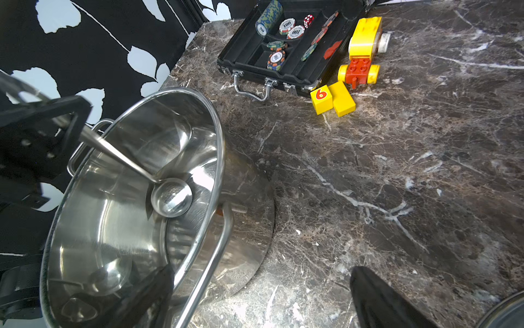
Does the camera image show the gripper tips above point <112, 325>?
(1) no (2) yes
(2) yes
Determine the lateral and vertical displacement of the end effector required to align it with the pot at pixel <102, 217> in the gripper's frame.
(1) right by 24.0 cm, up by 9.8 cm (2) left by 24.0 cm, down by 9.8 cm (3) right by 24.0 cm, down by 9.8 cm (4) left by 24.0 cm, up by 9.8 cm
(2) left by 24.0 cm, down by 9.8 cm
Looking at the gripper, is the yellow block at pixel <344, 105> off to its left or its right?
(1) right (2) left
(1) right
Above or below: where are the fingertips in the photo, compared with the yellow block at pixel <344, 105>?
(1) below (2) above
(1) below
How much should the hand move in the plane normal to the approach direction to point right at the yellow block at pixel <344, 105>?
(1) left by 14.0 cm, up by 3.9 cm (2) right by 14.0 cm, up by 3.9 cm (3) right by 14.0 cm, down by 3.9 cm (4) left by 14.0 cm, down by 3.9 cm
(2) right by 14.0 cm, up by 3.9 cm
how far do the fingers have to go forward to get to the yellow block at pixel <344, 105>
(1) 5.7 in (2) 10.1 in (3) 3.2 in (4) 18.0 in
(2) 10.1 in
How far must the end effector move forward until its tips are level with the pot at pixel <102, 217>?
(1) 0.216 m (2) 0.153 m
(2) 0.153 m
